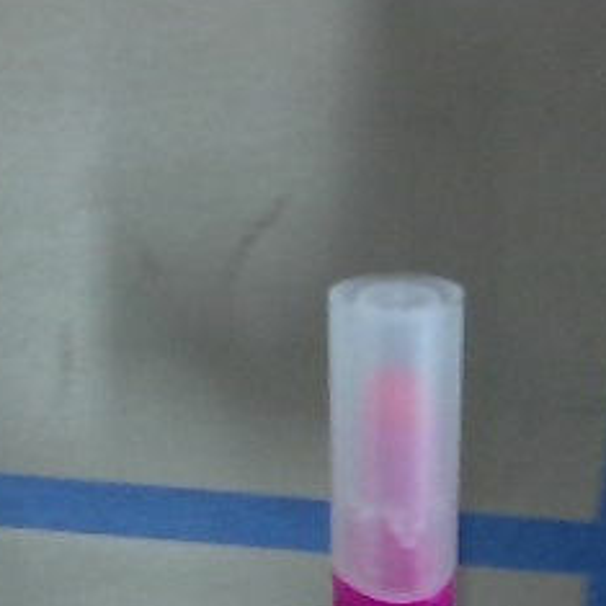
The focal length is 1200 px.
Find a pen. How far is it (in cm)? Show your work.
Position in the image: (390, 326)
Endpoints: (336, 575), (452, 575)
Size in the image = 452 - 336 = 116 px
Actual size: about 1.4 cm
Depth = focal length * actual size / size in the image = 1200 * 1.4 / 116 = 14.5 cm
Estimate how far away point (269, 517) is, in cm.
21.1
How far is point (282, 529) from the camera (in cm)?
21.1
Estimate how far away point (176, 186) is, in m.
0.200
